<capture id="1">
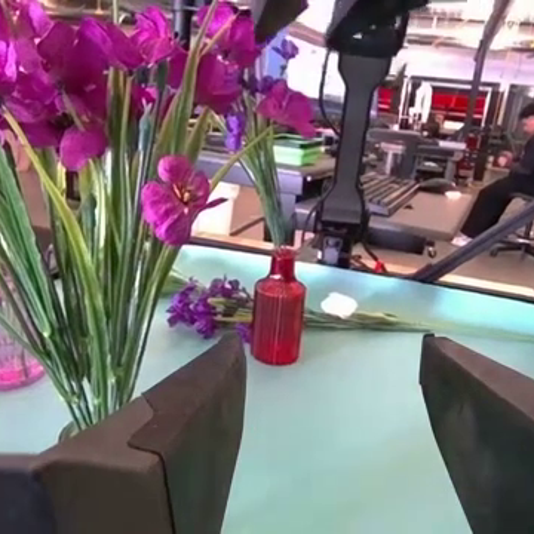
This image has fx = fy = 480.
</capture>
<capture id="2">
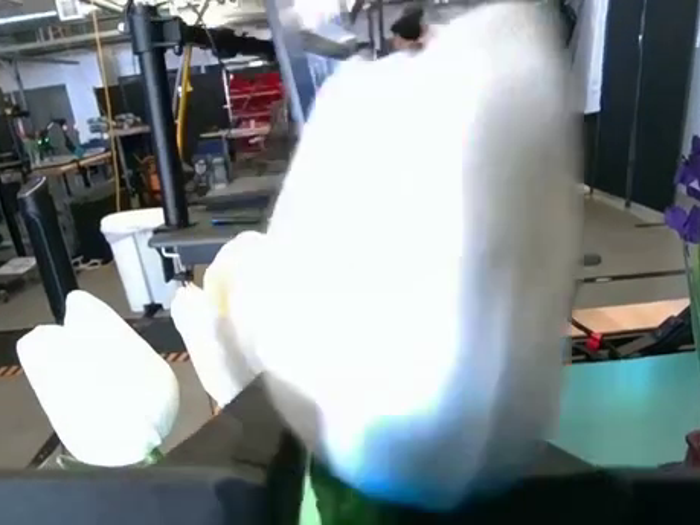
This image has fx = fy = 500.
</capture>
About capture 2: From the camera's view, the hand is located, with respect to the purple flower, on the left.
